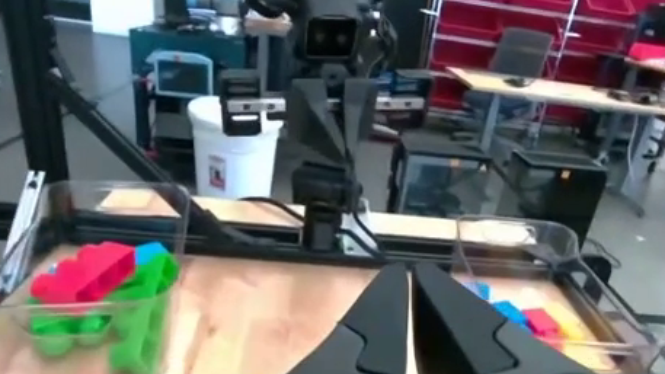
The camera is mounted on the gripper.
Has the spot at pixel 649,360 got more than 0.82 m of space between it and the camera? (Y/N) N.
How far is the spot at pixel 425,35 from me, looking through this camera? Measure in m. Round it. 4.40 m from the camera.
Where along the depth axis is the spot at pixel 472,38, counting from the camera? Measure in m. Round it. 4.35 m or so.
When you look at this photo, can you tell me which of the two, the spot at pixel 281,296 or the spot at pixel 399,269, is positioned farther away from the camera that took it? The spot at pixel 281,296 is farther.
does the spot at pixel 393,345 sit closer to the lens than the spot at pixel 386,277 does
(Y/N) Y.
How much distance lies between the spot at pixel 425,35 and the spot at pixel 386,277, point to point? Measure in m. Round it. They're about 4.62 m apart.
